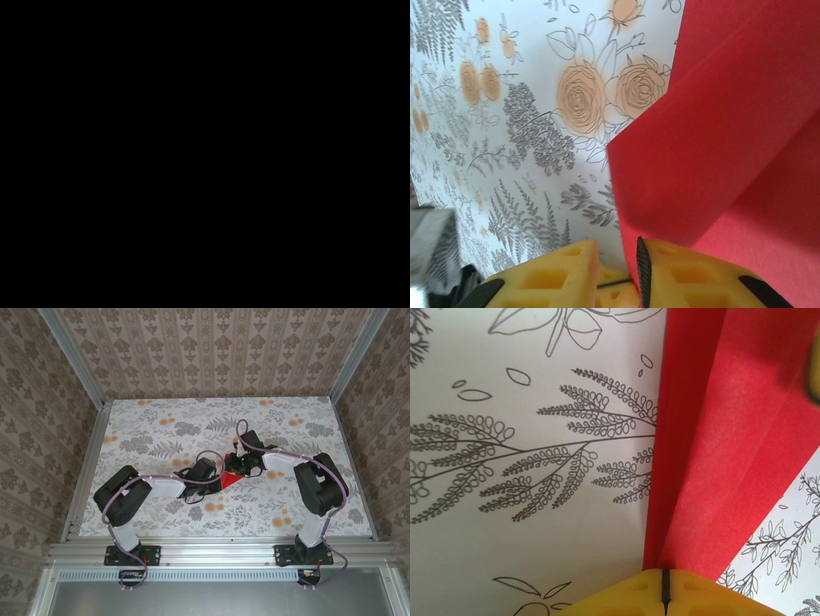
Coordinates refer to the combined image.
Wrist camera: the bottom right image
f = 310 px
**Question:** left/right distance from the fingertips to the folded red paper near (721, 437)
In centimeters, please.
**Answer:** right by 1.7 cm

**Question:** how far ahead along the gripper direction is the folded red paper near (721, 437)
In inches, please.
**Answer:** 0.8 in

